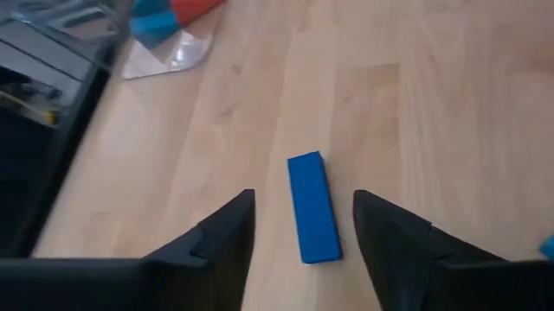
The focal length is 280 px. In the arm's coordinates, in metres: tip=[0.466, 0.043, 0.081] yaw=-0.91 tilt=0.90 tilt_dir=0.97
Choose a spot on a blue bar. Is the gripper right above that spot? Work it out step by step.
Blue bar: pixel (312, 207)
Going straight down, the gripper lands at: (339, 242)
Error right in the picture ≈ -0.015 m
Error up in the picture ≈ 0.023 m
Picture right, in the arm's axes = (cos(yaw), sin(yaw)) = (cos(-0.91), sin(-0.91)) = (0.614, -0.790)
Picture up, in the arm's axes = (-sin(yaw), cos(yaw)) = (0.790, 0.614)
Move = error right * picture right + error up * picture up = -0.015 * (0.614, -0.790) + 0.023 * (0.790, 0.614) = (0.009, 0.026) m
New position = tip + move = (0.466, 0.043) + (0.009, 0.026) = (0.475, 0.069) m
Distance to move = sqrt(0.009^2 + 0.026^2) = 0.028 m
Lined up (within 0.02 m)? 0.028 >= 0.02, so no
